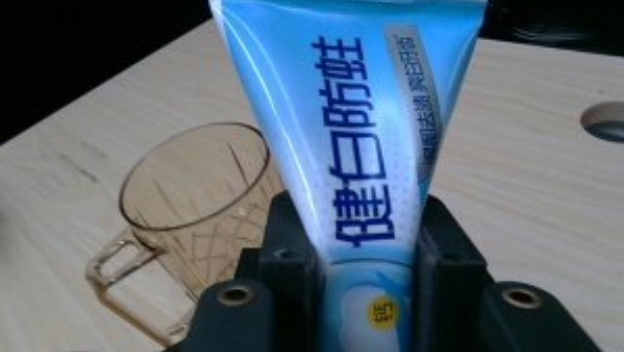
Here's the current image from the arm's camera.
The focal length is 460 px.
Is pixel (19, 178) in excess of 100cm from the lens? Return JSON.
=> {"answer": false}
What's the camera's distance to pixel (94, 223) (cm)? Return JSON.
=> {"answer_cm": 37.6}
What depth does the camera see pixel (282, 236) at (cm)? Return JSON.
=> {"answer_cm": 8.3}
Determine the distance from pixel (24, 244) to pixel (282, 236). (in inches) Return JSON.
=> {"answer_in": 15.0}
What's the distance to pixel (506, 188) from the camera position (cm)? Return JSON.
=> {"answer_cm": 29.9}
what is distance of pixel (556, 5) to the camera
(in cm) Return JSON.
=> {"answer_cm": 172.1}
